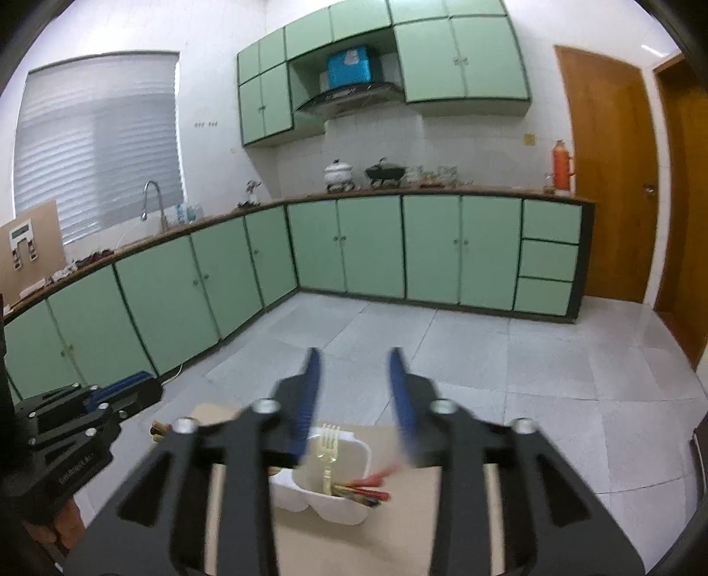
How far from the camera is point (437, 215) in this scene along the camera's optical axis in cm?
150.7

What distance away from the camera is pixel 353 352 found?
4.708ft

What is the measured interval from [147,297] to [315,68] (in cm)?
217.5

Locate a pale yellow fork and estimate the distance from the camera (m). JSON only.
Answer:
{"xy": [328, 457], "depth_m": 0.246}

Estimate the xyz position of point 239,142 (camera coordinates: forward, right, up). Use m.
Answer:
(2.052, -1.064, 1.354)

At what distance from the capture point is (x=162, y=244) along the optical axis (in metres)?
1.156

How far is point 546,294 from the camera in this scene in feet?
4.409

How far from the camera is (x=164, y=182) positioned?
1.526m

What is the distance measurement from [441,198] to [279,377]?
131.7cm

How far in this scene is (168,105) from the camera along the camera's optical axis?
4.413ft

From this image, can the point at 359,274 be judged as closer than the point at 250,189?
Yes

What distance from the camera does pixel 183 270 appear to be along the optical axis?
1.291 meters

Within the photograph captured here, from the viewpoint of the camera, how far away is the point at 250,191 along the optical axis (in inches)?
84.55

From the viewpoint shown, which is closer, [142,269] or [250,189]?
[142,269]

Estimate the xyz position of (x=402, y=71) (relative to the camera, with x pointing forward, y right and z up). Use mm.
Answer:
(1275, 290, 1368)

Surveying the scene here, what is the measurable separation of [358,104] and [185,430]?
87.66 inches

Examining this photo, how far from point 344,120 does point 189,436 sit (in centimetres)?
246.3

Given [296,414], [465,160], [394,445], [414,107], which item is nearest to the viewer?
[296,414]

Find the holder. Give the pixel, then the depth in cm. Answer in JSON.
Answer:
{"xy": [328, 501], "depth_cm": 19.8}
